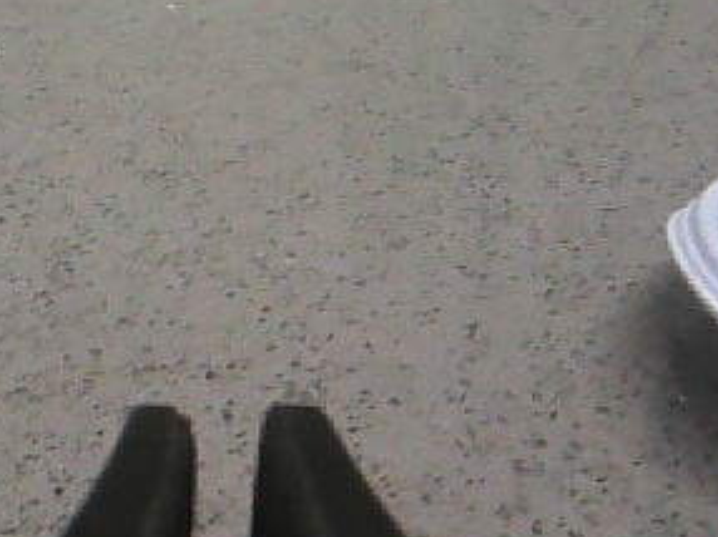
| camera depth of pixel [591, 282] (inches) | 12.4 |
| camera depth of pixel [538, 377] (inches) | 11.2 |
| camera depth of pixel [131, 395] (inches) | 10.8 |
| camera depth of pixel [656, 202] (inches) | 13.6 |
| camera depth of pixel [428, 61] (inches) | 16.5 |
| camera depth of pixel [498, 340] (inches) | 11.6 |
